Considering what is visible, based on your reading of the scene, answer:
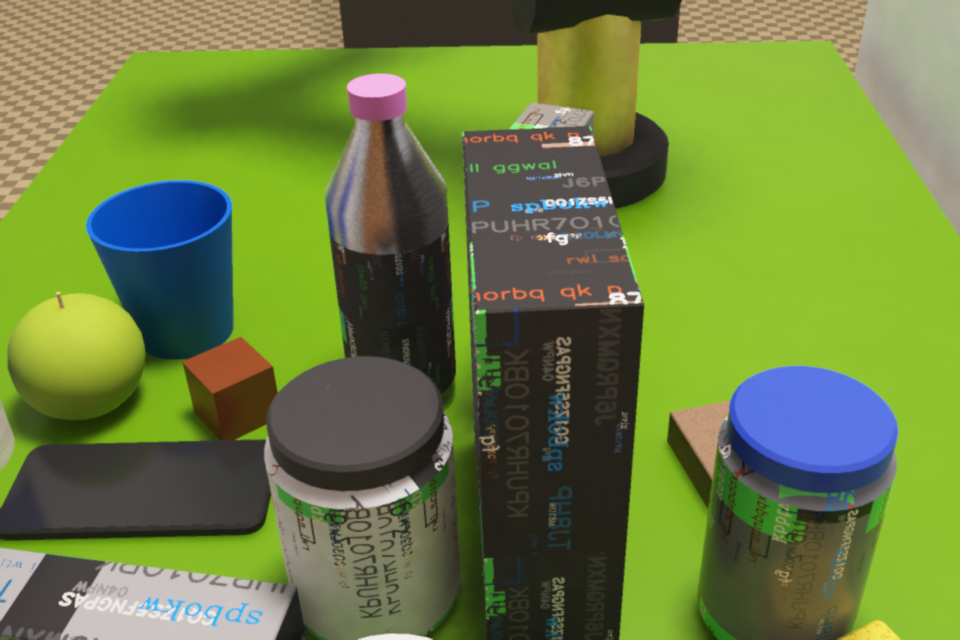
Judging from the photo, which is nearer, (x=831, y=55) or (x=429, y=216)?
(x=429, y=216)

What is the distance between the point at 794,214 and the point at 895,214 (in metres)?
0.077

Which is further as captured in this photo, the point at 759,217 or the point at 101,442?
the point at 759,217

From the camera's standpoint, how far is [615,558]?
0.465 metres

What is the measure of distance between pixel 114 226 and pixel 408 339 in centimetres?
22.9

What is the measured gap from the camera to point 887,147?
92.1 centimetres

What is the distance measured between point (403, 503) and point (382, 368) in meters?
0.069

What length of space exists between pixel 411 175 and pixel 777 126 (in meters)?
0.512

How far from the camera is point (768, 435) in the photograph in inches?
17.15

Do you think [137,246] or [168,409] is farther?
[137,246]

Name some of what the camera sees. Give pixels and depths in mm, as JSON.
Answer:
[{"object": "bottle", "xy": [391, 239], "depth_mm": 565}, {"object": "cube", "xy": [231, 388], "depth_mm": 615}]

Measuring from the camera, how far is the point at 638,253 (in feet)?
2.597

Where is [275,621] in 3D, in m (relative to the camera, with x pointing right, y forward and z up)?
(-0.091, 0.475, -0.135)

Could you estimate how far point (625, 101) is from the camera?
0.829 m

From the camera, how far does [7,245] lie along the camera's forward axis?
0.827 metres

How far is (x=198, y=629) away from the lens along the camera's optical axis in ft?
1.552

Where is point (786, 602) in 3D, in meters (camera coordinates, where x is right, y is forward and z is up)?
(0.133, 0.461, -0.122)

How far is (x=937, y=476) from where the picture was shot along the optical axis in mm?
593
